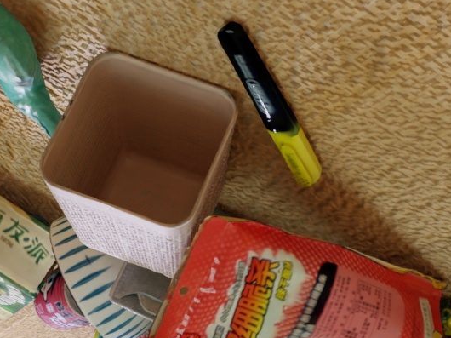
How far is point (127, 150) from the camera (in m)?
0.431
